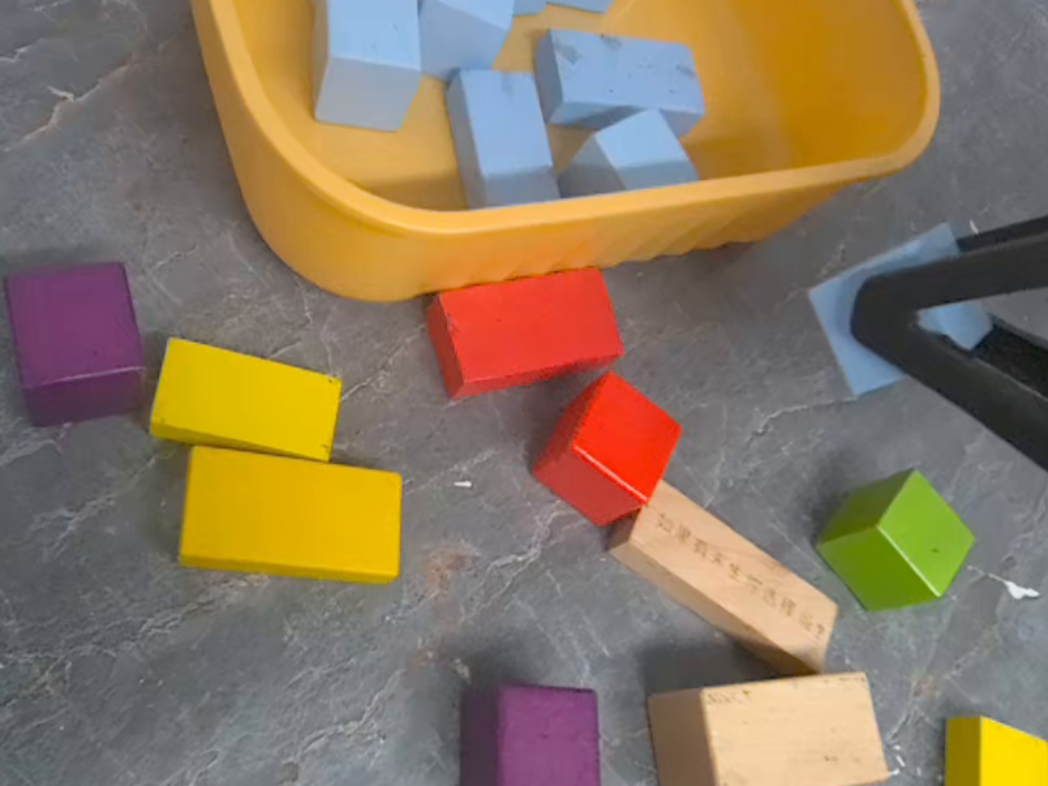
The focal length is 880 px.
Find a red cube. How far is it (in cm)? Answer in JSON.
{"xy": [614, 441], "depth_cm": 25.9}
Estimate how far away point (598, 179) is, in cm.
29.3
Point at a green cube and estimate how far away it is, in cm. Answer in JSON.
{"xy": [892, 544], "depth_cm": 28.2}
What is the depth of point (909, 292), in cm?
21.1
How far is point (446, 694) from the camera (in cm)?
25.2
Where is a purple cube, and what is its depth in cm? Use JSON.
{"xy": [527, 727], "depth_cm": 22.6}
